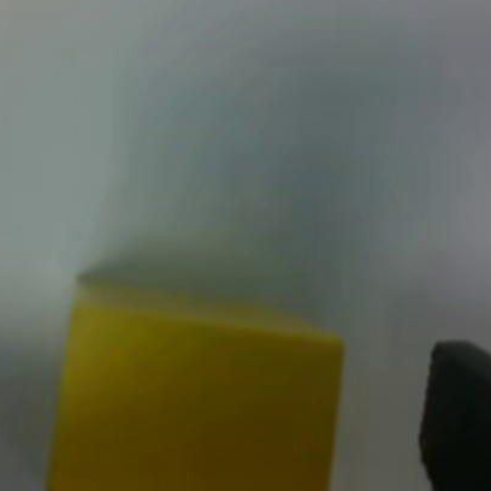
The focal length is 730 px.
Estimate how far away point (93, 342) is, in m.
0.102
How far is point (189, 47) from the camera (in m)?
0.145
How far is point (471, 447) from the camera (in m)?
0.115
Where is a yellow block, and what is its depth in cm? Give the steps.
Location: (190, 394)
Edges: (63, 385), (334, 415)
Apparent size = √((334 − 63)² + (415 − 385)²) = 273 px
Physical size ≈ 3.9 cm
Depth = focal length × physical size / apparent size = 730 × 3.9 / 273 = 10.4 cm
